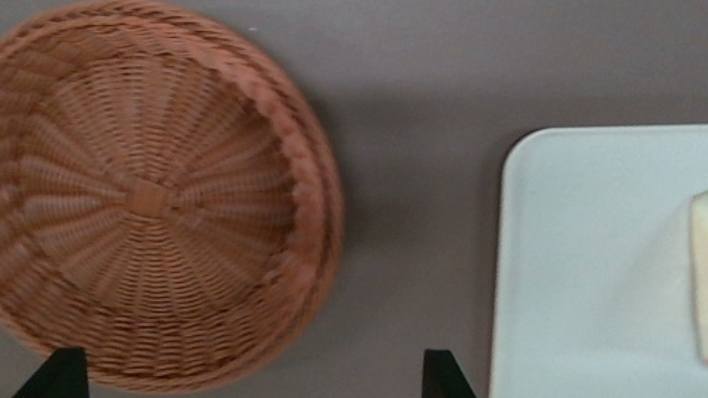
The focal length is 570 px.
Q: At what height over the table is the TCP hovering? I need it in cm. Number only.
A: 28.2
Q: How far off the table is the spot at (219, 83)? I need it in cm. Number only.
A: 1.5
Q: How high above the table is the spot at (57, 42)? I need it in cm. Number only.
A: 4.4
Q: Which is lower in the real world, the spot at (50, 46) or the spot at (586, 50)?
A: spot at (586, 50)
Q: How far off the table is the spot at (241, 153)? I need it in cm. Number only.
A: 1.5
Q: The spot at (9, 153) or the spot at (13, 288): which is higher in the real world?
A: spot at (13, 288)
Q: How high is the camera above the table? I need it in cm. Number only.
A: 42.4
